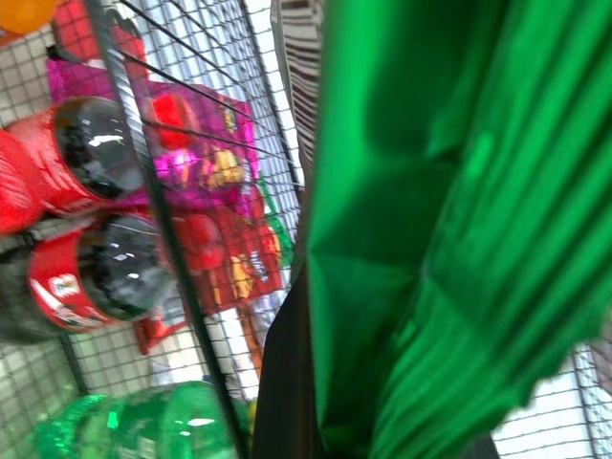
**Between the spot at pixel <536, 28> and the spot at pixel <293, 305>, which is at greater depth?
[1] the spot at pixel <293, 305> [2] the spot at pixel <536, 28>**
1

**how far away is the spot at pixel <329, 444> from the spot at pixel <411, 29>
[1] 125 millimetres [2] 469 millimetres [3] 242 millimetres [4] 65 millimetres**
4

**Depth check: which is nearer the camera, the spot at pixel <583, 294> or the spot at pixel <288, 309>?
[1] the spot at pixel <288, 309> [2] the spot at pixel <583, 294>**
2

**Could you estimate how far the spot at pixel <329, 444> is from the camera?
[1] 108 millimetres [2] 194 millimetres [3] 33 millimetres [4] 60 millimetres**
4

